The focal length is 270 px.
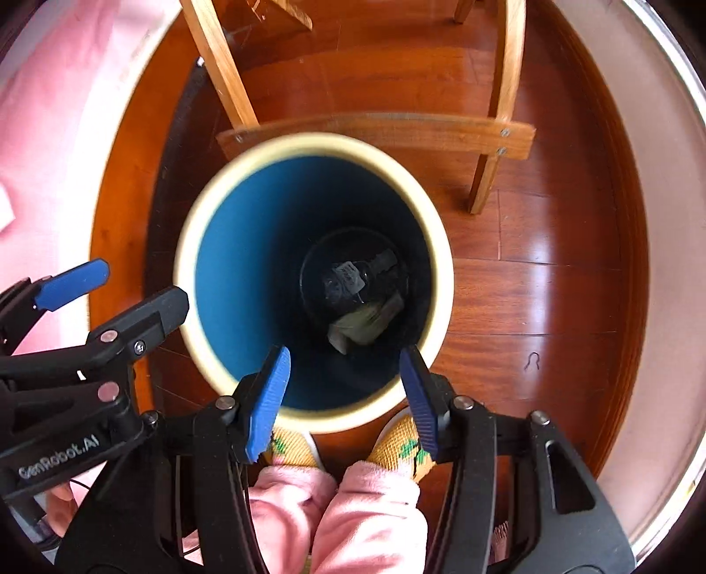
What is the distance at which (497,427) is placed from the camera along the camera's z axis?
0.213 feet

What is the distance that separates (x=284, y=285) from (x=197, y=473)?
355 millimetres

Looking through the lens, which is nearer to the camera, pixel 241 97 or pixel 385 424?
pixel 241 97

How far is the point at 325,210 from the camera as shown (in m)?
0.335

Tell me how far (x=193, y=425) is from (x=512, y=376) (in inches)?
19.83

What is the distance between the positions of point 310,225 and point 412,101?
0.328 meters

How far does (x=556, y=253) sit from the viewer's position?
38.0cm

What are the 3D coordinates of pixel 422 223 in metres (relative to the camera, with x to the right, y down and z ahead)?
(0.058, -0.040, 0.196)

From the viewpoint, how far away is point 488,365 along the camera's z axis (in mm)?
412

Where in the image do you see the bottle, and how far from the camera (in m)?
(353, 277), 0.411 m

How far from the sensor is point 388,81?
44.1cm

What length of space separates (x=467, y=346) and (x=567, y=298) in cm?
21.7

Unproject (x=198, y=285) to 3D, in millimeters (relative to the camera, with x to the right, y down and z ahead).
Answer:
(-134, 7, 225)

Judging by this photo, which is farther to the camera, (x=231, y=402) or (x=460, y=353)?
(x=460, y=353)

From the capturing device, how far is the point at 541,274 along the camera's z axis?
0.388m

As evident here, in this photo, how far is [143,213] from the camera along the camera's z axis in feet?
1.144

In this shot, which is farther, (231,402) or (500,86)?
(500,86)

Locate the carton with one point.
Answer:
(363, 322)

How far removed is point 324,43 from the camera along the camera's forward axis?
0.467 m
